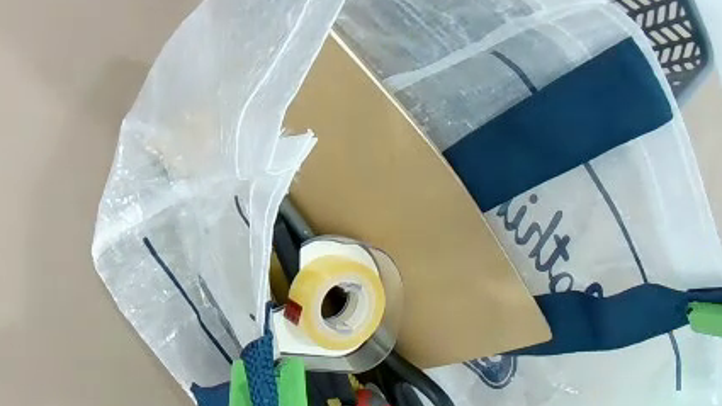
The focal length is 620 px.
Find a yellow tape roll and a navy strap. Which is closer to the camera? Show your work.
Yellow tape roll: at (342, 323), depth: about 31.1 cm
Navy strap: at (609, 101), depth: about 20.7 cm
Depths: 20.7 < 31.1
Closer: navy strap
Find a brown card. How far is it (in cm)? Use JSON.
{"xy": [376, 186], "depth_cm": 28.9}
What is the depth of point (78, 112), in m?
0.34
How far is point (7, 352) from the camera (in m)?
0.32
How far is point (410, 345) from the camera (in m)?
0.36
